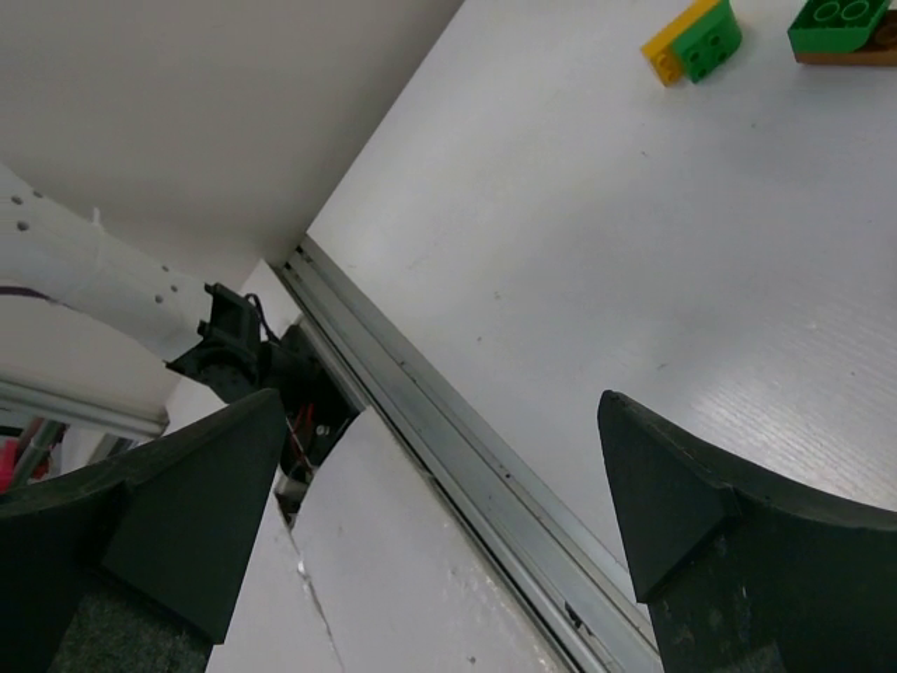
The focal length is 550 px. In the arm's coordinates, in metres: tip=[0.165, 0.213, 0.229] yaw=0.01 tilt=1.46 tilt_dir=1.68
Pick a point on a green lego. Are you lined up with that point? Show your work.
Green lego: pixel (830, 27)
Going straight down, the gripper lands at: (715, 532)
Offset right in the image ≈ 0.143 m
Offset up in the image ≈ 0.274 m
Image right, in the arm's axes = (cos(yaw), sin(yaw)) = (cos(0.01), sin(0.01)) = (1.000, 0.010)
Image up, in the arm's axes = (-sin(yaw), cos(yaw)) = (-0.010, 1.000)
Move = offset right × image right + offset up × image up = 0.143 × (1.000, 0.010) + 0.274 × (-0.010, 1.000) = (0.140, 0.275) m
New position = tip + move = (0.165, 0.213) + (0.140, 0.275) = (0.305, 0.488) m
Length of the move = √(0.140² + 0.275²) = 0.309 m
Lined up (within 0.02 m)? 0.309 ≥ 0.02, so no
